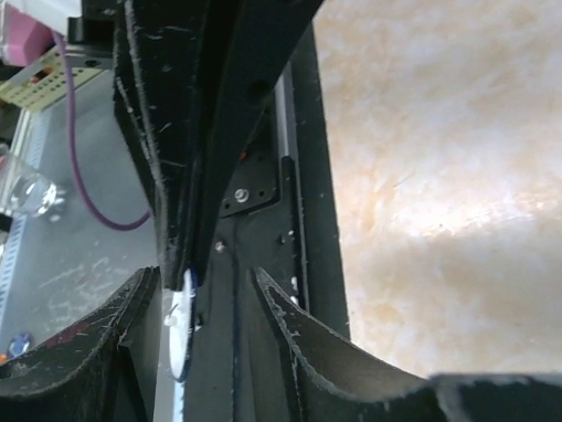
(1) Verify: the point at (235, 280) has smaller depth from the camera than the point at (59, 375). Answer yes or no.
Solution: no
(2) How far away from the viewer does the point at (419, 227) sit in centimetres? Roughly is fine.
Solution: 37 centimetres
(3) How much more distant from the viewpoint is the point at (28, 241) than the point at (491, 341) in centimetres? Roughly is fine.
Solution: 36 centimetres
